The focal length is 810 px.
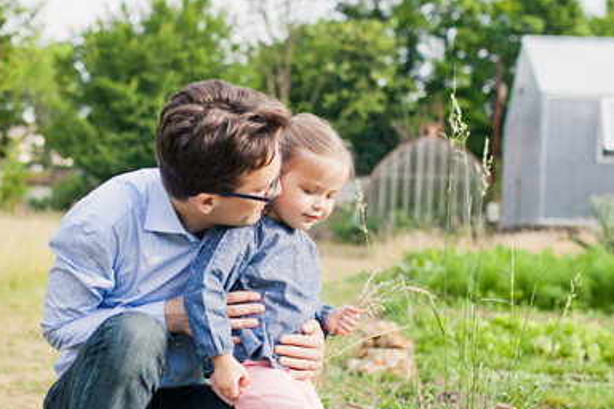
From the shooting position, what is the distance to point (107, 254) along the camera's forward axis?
1.90m

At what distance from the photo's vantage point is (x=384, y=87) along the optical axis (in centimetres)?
3285

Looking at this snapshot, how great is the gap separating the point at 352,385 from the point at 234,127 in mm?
2390

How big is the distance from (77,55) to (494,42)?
15.9 m

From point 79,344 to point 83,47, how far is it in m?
27.2

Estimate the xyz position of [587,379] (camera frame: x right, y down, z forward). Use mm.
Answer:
(1442, 914, 4349)

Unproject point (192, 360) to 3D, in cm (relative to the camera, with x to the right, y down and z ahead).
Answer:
(-28, 39, 197)

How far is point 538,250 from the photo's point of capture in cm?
1190

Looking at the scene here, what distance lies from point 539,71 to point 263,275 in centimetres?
1794

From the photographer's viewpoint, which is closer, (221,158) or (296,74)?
(221,158)

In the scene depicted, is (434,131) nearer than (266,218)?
No

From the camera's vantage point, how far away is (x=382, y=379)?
393 cm

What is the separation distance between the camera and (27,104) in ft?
160

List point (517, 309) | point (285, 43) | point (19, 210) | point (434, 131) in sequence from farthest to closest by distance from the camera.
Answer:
point (285, 43), point (434, 131), point (19, 210), point (517, 309)

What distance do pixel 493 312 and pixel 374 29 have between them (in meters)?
26.2

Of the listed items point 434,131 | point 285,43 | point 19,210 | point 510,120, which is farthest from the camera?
point 285,43

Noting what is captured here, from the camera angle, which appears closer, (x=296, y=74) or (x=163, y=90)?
(x=163, y=90)

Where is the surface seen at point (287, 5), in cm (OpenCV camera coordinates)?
(-83, -753, 3152)

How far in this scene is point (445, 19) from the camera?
34034 millimetres

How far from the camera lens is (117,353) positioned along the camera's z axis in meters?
1.69

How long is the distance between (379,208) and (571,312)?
573 inches

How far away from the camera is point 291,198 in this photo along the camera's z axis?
210 centimetres

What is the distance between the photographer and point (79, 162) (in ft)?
82.5
